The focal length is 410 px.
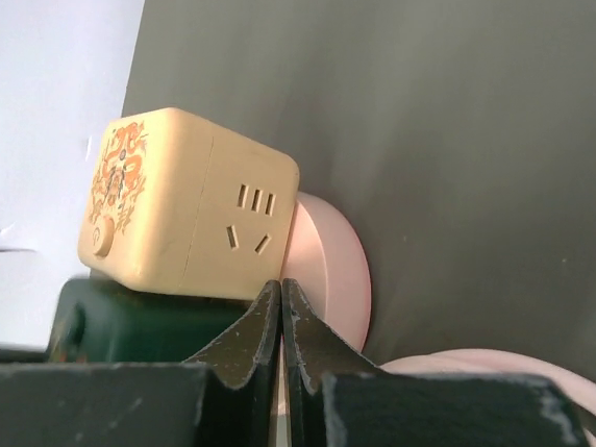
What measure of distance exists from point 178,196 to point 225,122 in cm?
14.1

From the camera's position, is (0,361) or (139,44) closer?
(0,361)

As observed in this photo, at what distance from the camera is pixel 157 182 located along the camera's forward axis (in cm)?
11.8

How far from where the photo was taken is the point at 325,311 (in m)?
0.140

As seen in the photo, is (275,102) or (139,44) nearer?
(275,102)

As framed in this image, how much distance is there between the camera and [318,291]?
14.2 centimetres

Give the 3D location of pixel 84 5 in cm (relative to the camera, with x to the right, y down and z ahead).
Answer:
(-20.2, -20.6, 38.4)

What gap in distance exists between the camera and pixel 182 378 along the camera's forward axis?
3.3cm

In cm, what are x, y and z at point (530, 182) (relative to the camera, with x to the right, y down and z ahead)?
(7.1, -1.2, 12.5)

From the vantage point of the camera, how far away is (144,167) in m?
0.123

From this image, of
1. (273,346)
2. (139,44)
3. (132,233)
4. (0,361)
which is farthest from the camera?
(139,44)

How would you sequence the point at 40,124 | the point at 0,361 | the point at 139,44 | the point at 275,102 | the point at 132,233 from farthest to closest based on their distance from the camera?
the point at 40,124
the point at 139,44
the point at 275,102
the point at 0,361
the point at 132,233

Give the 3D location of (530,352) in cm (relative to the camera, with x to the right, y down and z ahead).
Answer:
(7.0, 3.9, 12.2)

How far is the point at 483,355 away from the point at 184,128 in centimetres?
11.6

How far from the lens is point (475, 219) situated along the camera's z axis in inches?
5.37

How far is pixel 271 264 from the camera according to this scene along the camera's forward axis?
147 millimetres

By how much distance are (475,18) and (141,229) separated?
0.131 m

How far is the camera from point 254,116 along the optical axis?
22.9cm

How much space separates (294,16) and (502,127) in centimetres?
12.8

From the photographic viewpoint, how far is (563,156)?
4.68 inches

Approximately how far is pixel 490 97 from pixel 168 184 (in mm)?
107

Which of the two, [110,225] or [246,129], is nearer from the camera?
[110,225]

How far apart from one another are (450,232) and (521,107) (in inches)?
1.78
